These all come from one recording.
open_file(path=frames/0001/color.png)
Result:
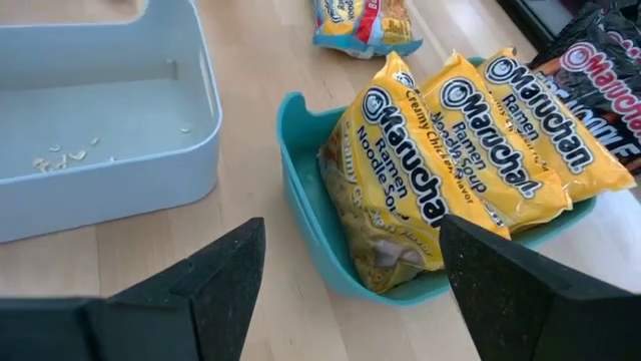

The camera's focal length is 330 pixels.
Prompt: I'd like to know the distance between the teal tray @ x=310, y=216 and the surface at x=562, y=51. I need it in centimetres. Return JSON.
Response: {"value_cm": 27.4}

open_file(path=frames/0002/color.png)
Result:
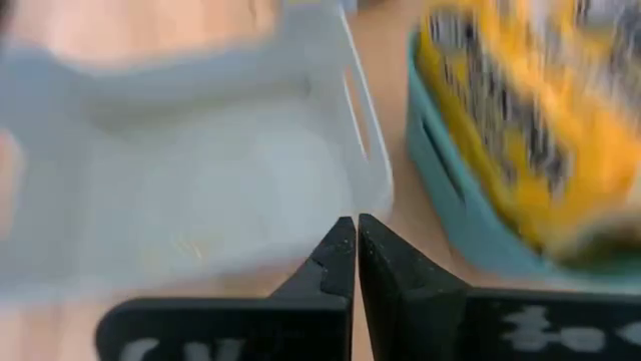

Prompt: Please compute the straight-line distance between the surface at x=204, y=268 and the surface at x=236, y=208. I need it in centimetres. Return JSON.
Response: {"value_cm": 4.1}

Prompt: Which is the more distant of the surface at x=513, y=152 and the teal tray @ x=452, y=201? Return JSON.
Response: {"value": "teal tray @ x=452, y=201"}

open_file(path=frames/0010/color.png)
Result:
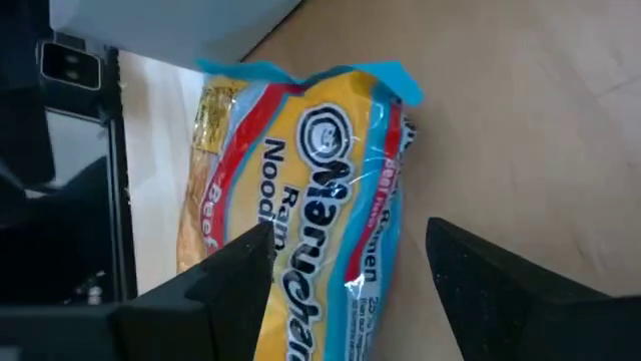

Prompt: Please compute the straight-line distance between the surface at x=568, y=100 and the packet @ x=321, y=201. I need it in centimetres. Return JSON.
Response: {"value_cm": 7.7}

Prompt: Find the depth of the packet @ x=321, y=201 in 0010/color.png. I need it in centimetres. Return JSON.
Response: {"value_cm": 10.3}

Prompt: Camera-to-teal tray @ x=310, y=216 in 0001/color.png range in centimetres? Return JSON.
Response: {"value_cm": 17.6}

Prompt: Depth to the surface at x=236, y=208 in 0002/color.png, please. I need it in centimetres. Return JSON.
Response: {"value_cm": 20.9}

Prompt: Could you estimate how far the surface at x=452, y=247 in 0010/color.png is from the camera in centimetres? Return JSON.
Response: {"value_cm": 8.6}

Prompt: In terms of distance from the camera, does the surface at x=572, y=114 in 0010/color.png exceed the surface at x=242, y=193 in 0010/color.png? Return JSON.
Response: {"value": false}

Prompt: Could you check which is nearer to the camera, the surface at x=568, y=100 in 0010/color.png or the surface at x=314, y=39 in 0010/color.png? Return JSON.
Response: {"value": "surface at x=568, y=100 in 0010/color.png"}

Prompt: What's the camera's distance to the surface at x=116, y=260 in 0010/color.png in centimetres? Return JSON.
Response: {"value_cm": 25.2}

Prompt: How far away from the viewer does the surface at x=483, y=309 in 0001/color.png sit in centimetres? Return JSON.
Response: {"value_cm": 8.3}

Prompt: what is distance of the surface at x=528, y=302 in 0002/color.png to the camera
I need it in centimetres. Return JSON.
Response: {"value_cm": 3.5}

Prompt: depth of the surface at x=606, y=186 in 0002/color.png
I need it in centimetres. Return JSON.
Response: {"value_cm": 10.0}

